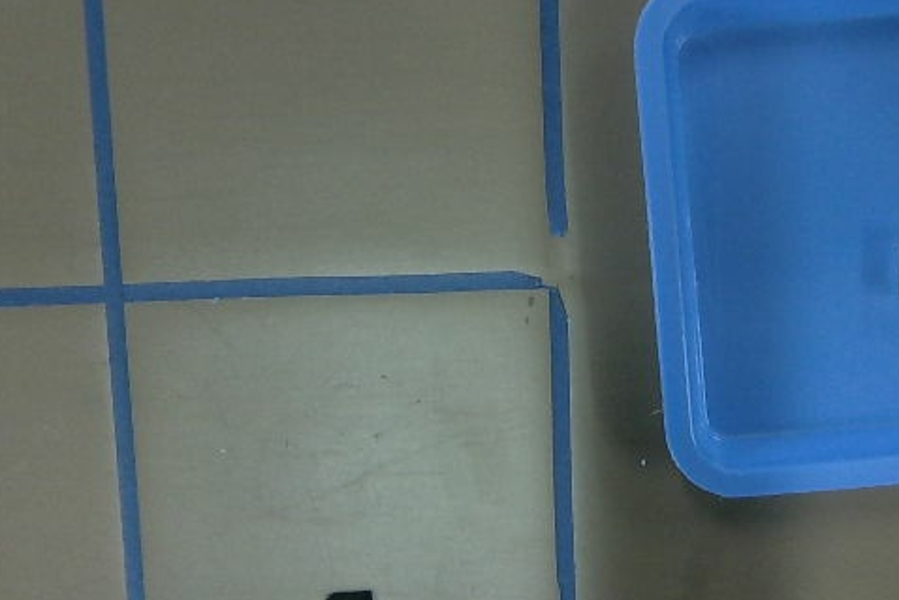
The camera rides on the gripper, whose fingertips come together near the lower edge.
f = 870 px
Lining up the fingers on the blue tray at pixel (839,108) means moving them thirteen centimetres to the right and twelve centimetres up.
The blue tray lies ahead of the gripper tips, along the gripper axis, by thirty-one centimetres.
